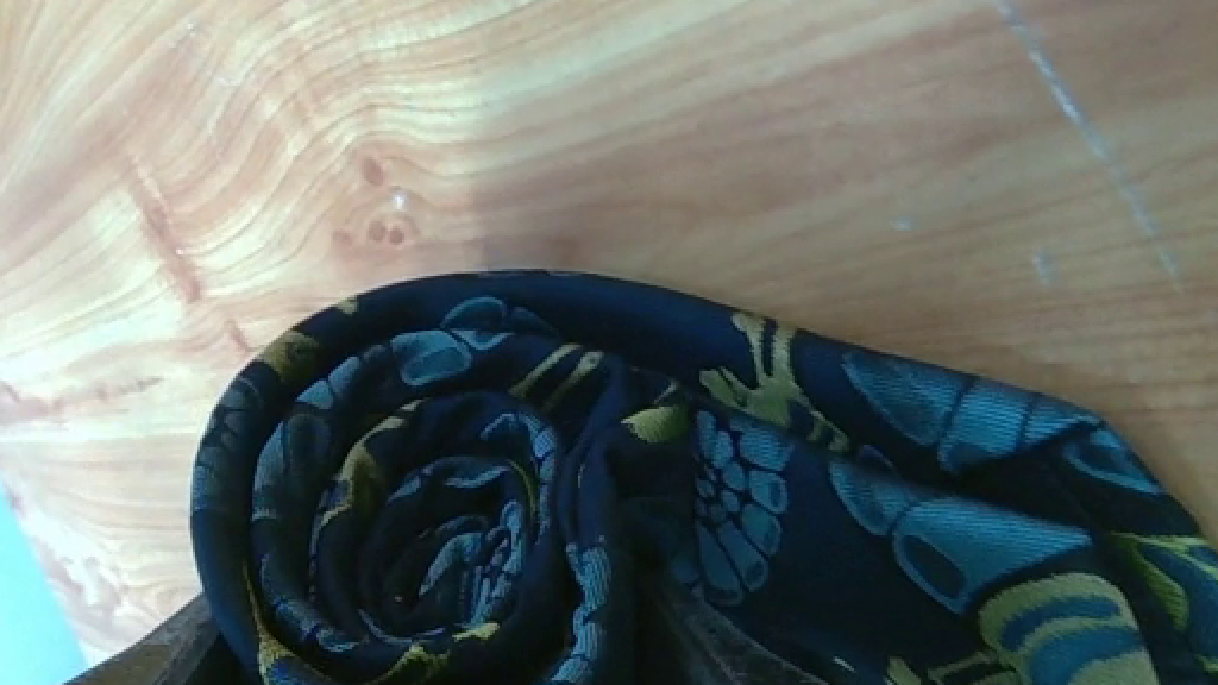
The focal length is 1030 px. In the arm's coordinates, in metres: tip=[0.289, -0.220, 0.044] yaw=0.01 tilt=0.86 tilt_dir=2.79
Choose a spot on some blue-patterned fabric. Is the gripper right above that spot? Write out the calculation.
Blue-patterned fabric: pixel (510, 441)
Spot straight below the gripper: (599, 500)
Offset right in the image ~ 0.006 m (measured in the arm's xy plane; from this camera angle, the point appears left of the landing spot)
Offset up in the image ~ 0.027 m
Image right, in the arm's axes = (cos(yaw), sin(yaw)) = (cos(0.01), sin(0.01)) = (1.000, 0.010)
Image up, in the arm's axes = (-sin(yaw), cos(yaw)) = (-0.010, 1.000)
Move = offset right * image right + offset up * image up = 0.006 * (1.000, 0.010) + 0.027 * (-0.010, 1.000) = (0.006, 0.027) m
Target = tip + move = (0.289, -0.220) + (0.006, 0.027) = (0.295, -0.193) m
Length of the move = sqrt(0.006**2 + 0.027**2) = 0.028 m
Lined up (within 0.02 m)? 0.028 >= 0.02, so no
